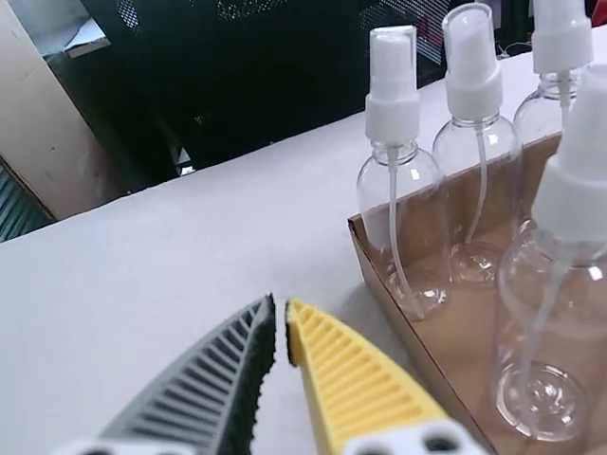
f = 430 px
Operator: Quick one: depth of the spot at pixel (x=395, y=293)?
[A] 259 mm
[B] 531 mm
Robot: A
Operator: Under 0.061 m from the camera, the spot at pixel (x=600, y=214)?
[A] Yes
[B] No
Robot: B
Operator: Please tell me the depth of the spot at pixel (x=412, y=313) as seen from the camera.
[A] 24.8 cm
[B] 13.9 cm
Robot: A
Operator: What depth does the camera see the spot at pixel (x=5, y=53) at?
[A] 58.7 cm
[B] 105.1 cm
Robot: B
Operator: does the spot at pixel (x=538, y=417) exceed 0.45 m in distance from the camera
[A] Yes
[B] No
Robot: B
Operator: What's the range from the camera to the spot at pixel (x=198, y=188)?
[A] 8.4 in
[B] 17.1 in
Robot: B
